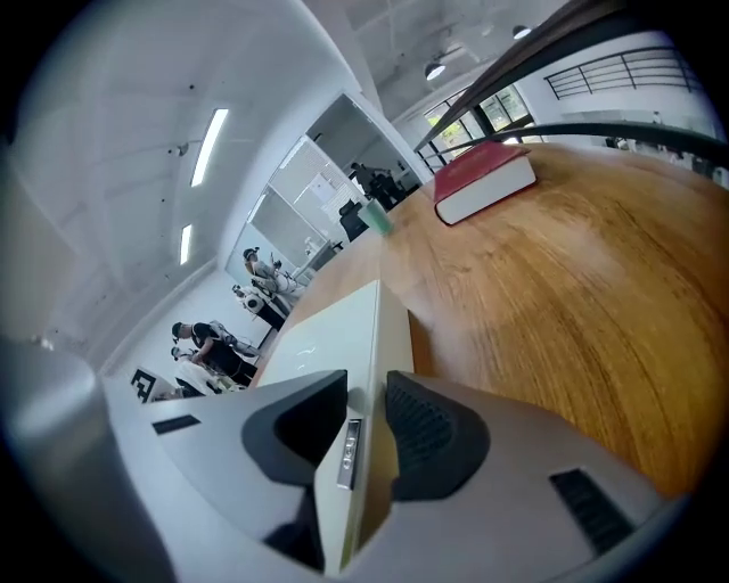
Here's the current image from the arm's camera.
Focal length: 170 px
> What's the camera depth reading for the surface at (409, 255)? Answer in centimeters. Round it. Number only.
31
> What's the camera depth reading for the book at (342, 330)? Answer in centimeters. Round it. Number only.
16
> What's the camera depth reading for the surface at (409, 156)? Answer in centimeters. Round it. Number only.
209
> What's the camera depth reading for the surface at (247, 215)? Answer in centimeters. Round it. Number only.
301
> What's the camera depth reading for the surface at (272, 142)? Answer in centimeters. Round it. Number only.
212
> What's the camera depth reading for the surface at (463, 273)? Answer in centimeters. Round it. Number only.
18
> Which is the closer of the two, the surface at (260, 140) or the surface at (419, 345)?
surface at (419, 345)
> How far are the surface at (463, 273) and the book at (342, 330) from each other? Answer in centimeters. Round it. Number only.
15
